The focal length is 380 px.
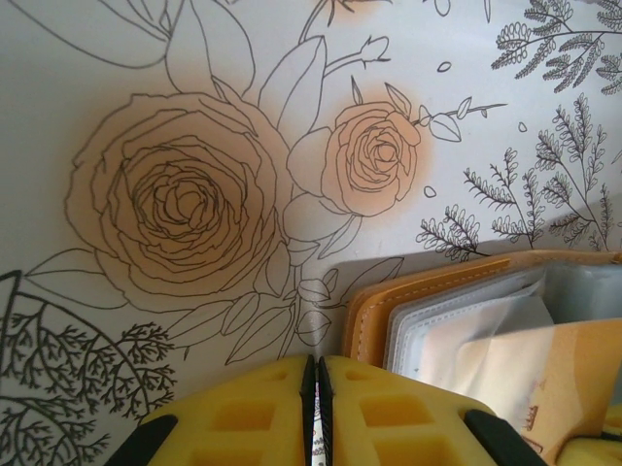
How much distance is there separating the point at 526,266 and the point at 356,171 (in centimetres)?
6.7

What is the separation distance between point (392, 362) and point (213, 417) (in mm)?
43

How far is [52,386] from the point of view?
67 millimetres

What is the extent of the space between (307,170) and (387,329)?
4.2cm

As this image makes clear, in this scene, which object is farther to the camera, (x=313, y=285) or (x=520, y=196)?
(x=520, y=196)

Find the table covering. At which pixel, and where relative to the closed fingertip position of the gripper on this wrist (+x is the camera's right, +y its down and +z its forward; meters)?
(117, 58), offset (-0.033, -0.062, -0.035)

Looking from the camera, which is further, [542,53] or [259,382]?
[542,53]

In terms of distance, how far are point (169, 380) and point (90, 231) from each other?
0.113ft

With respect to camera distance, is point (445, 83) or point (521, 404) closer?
point (445, 83)

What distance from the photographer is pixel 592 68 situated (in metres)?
0.12

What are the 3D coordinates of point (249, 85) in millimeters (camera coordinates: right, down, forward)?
(-12, -27, 69)

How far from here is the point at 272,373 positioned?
0.259 feet

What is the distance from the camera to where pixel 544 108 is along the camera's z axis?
11.1 cm

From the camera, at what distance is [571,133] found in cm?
12.1

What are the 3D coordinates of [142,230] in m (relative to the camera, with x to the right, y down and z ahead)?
(-0.031, -0.001, 0.067)

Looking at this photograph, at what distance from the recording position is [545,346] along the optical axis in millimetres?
107

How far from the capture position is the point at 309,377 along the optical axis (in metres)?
0.08

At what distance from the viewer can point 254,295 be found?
81 mm
